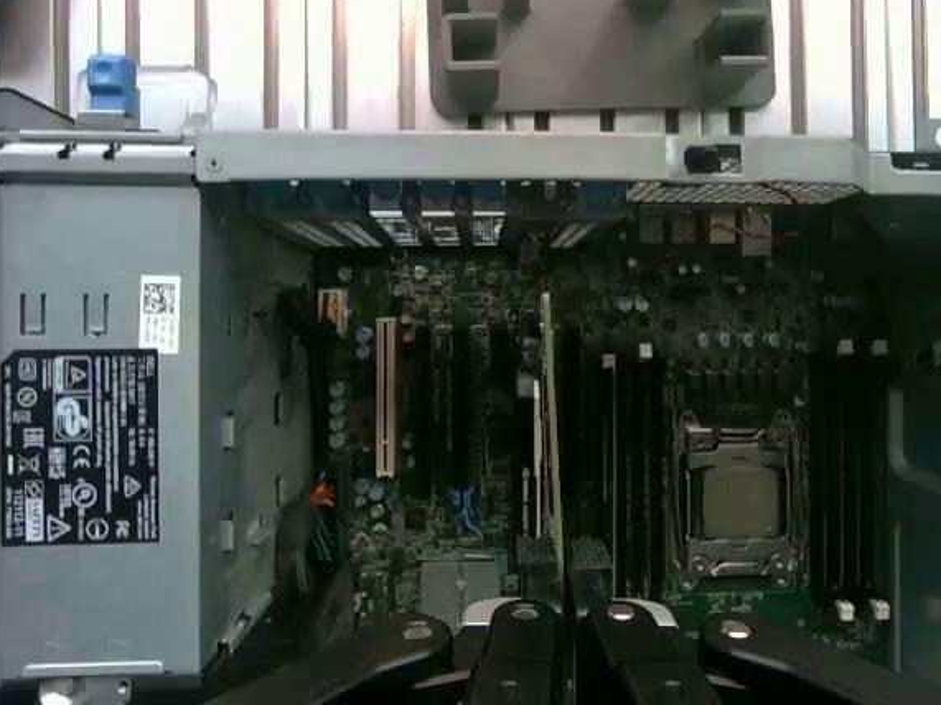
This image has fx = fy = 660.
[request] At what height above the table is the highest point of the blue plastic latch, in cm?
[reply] The top of the blue plastic latch is 16.1 cm above the table.
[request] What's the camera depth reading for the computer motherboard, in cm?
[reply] The photo places the computer motherboard at a depth of 37.0 cm.
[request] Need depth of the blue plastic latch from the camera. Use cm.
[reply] Seen from the camera, the blue plastic latch lies at a depth of 21.8 cm.
